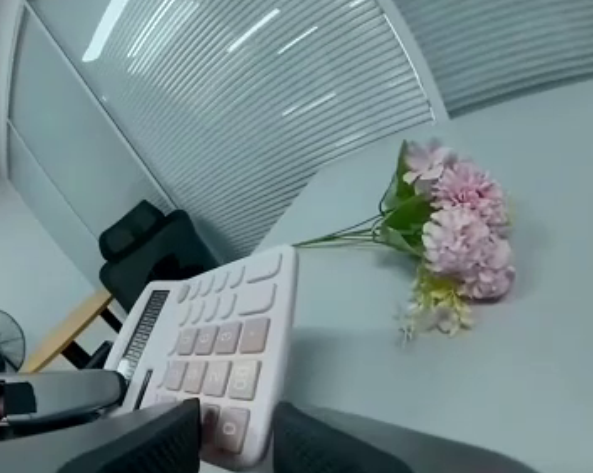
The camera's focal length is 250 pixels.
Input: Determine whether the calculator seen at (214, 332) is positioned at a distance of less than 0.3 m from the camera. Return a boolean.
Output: true
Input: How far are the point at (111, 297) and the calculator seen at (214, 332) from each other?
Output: The estimated distance from the calculator seen at (214, 332) to the point at (111, 297) is 1.311 m.
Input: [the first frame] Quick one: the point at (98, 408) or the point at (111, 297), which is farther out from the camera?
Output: Looking at the point at (111, 297) and the point at (98, 408), the one further back is the point at (111, 297).
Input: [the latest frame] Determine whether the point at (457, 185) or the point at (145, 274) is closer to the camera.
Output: Of the point at (145, 274) and the point at (457, 185), the one nearer the lens is the point at (457, 185).
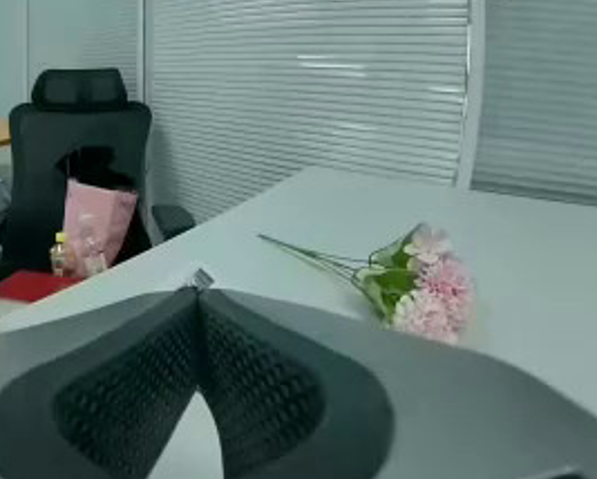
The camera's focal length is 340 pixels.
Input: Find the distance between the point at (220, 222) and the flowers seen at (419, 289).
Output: The Euclidean distance from the point at (220, 222) to the flowers seen at (419, 289) measures 0.349 m.
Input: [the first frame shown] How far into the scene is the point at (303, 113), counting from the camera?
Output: The estimated depth of the point at (303, 113) from the camera is 0.784 m.
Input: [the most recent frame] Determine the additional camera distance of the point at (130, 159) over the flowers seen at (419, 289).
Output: The depth gap between the flowers seen at (419, 289) and the farther point at (130, 159) is 0.748 m.
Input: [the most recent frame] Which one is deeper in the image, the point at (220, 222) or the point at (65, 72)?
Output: Checking the point at (65, 72) against the point at (220, 222), the farther from the camera turns out to be the point at (65, 72).
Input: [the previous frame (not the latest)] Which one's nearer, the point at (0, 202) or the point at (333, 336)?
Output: Of the point at (0, 202) and the point at (333, 336), the lower depth value goes to the point at (333, 336).
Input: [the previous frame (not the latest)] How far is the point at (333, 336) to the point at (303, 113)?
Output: The estimated distance from the point at (303, 113) to the point at (333, 336) is 0.737 m.
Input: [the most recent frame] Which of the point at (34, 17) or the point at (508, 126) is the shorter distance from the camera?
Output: From the camera's viewpoint, the closer of the point at (34, 17) and the point at (508, 126) is the point at (508, 126).
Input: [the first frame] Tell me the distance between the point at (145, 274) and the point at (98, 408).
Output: Measured in 3D, the distance from the point at (145, 274) to the point at (98, 408) is 1.034 m.
